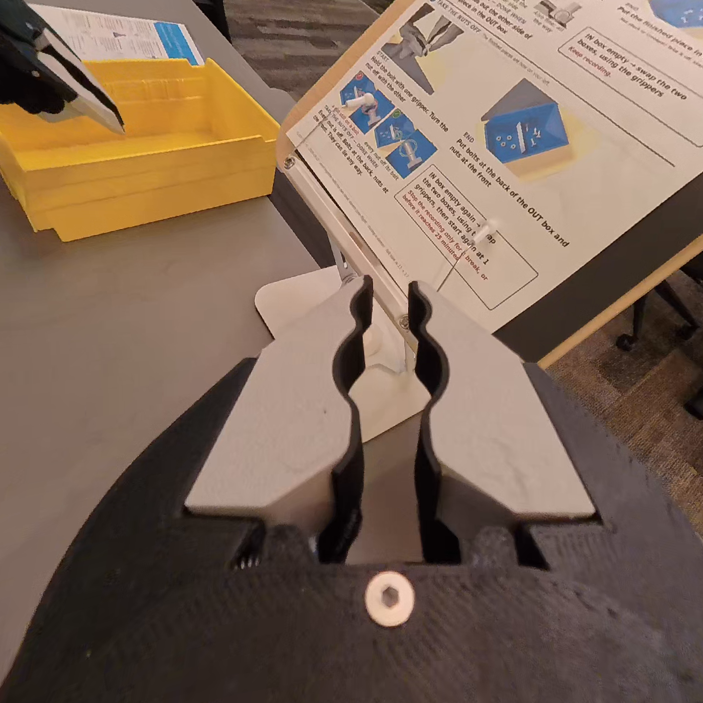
**I need to know which of the tilted printed instruction sheet at (x=584, y=77) and the grey counter at (x=65, y=337) is farther from the camera.**
grey counter

**Estimate how far the tilted printed instruction sheet at (x=584, y=77) lies from the grey counter at (x=65, y=337) in the physical scene. In inches, please.**
20

**Could you check which is nearer to the camera, the spot at (x=640, y=524) or the spot at (x=619, y=171)?**
spot at (x=640, y=524)

**Depth-wise, how much farther is the spot at (x=665, y=349) than the spot at (x=626, y=243) in inches?**
54

**nearer the camera? the spot at (x=210, y=150) or the spot at (x=698, y=101)**
spot at (x=698, y=101)

**Estimate, in the real 3D scene, the distance from the spot at (x=626, y=243) to the spot at (x=663, y=512). In inches, please.**
9

